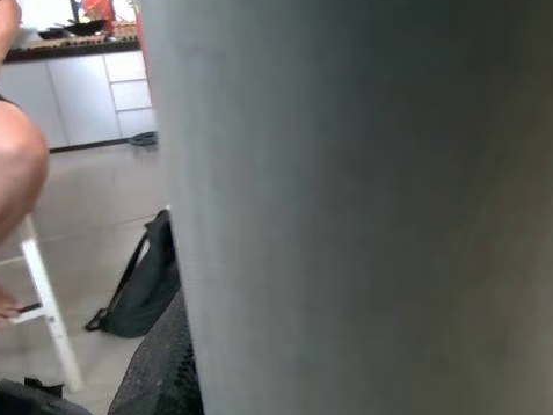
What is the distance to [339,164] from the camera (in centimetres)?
5.6

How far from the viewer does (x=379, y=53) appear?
53 millimetres

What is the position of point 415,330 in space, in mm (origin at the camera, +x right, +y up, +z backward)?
(18, -16, -62)

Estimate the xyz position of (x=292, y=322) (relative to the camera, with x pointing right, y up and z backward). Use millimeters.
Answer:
(2, -15, -63)

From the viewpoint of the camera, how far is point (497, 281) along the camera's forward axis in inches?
2.31

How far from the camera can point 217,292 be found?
67 millimetres

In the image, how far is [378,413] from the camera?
6.7 cm

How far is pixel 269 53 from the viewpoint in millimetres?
55

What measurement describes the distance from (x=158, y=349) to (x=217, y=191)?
0.090ft

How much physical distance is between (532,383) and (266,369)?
0.04 m

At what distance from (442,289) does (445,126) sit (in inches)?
0.79

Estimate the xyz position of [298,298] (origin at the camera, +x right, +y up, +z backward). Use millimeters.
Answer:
(3, -11, -62)

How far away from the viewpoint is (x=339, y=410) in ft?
0.22

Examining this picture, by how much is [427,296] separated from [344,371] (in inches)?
0.59

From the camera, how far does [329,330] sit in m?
0.06

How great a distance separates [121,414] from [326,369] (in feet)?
0.09

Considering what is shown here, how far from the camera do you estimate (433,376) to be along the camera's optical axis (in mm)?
64
